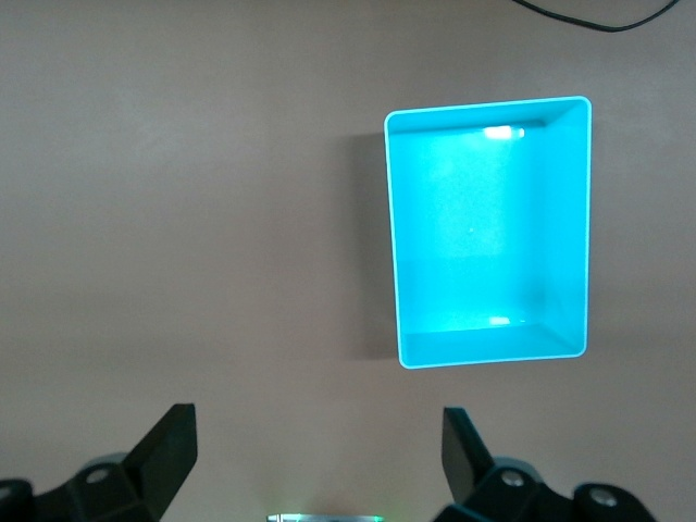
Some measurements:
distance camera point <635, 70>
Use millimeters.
563 millimeters.
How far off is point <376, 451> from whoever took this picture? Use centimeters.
67 centimeters.
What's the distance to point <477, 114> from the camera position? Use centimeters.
51 centimeters.
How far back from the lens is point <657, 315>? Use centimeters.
62 centimeters.
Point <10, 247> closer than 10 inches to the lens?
No.
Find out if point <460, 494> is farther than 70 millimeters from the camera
Yes.
